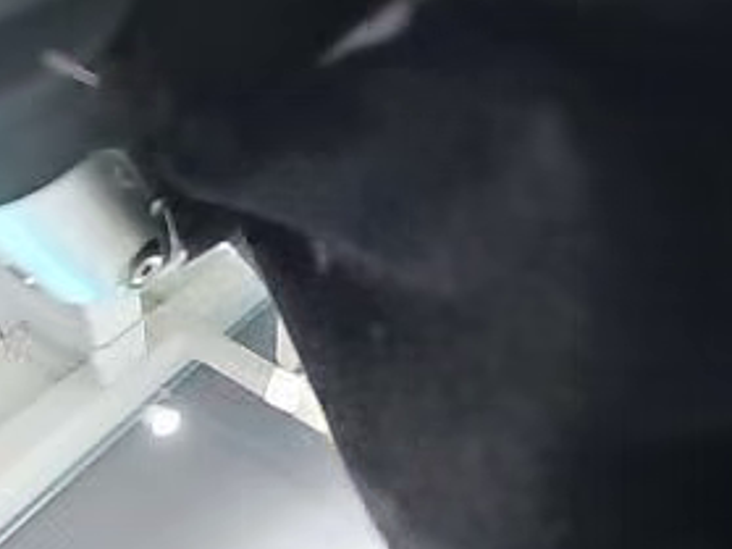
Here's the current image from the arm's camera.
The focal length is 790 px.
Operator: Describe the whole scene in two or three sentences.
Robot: A large, dark, blurry surface that looks like black fabric fills most of the view, mainly on the right. On the left is a pale, brightly lit area with white frame-like strips, a grey panel showing a bright round spot, and a whitish rounded object with a light blue glow. The picture is tilted and out of focus, so many details are hard to make out.
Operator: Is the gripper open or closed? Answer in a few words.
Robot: Can't tell from this view
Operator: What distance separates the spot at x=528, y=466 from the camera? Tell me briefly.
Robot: Estimated at 0.065 m.
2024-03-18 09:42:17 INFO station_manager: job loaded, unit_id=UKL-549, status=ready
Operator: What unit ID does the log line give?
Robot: The unit ID in the log line is UKL-549.
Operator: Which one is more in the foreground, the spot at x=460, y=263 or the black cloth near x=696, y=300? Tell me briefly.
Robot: The black cloth near x=696, y=300, by the look of it.
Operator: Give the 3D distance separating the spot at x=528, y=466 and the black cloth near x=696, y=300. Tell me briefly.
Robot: roughly 0.019 m
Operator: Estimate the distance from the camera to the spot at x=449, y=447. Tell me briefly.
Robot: Roughly 0.076 m.
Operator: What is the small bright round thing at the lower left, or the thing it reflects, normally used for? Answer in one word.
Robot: Lighting
